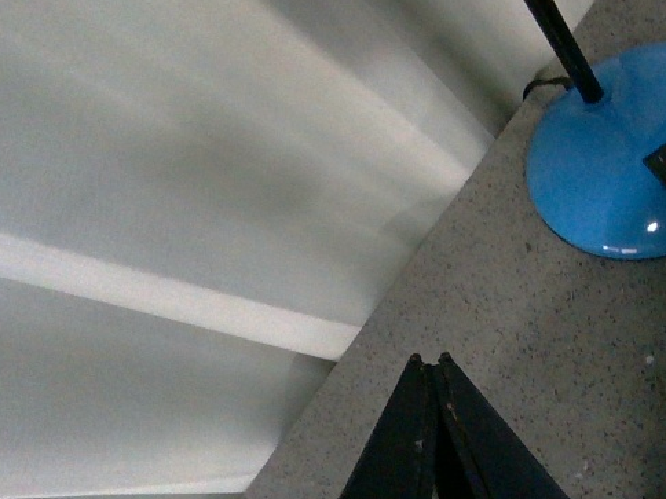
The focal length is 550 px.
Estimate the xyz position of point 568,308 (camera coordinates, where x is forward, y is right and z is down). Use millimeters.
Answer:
(321, 143, 36)

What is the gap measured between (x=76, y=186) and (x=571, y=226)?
276 mm

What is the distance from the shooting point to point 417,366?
0.091 m

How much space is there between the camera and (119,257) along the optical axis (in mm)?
289

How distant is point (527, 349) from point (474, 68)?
0.671ft

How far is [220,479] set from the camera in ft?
1.409

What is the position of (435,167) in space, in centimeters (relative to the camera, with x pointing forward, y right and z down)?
(39.1, 7.4, -5.9)

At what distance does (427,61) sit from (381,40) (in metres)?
0.050

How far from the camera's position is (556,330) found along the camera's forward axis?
0.322 meters

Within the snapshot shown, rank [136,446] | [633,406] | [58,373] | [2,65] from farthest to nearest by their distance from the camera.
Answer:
[136,446] → [58,373] → [633,406] → [2,65]

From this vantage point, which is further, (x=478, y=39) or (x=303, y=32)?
(x=478, y=39)

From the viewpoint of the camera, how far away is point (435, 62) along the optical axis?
1.224ft

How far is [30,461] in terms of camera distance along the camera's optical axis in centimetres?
32.8

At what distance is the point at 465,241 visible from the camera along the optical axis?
0.391 metres

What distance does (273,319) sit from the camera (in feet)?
1.224

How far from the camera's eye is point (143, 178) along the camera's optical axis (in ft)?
0.976

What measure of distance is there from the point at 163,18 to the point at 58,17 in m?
0.044

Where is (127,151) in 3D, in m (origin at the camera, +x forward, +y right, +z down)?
(0.290, -0.105, -0.050)

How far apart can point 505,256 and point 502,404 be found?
0.098 m

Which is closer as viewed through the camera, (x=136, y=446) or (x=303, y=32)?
(x=303, y=32)

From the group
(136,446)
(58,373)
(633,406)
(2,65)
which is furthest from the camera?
(136,446)

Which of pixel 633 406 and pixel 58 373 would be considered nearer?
pixel 633 406

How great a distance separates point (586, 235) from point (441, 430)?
0.276 metres
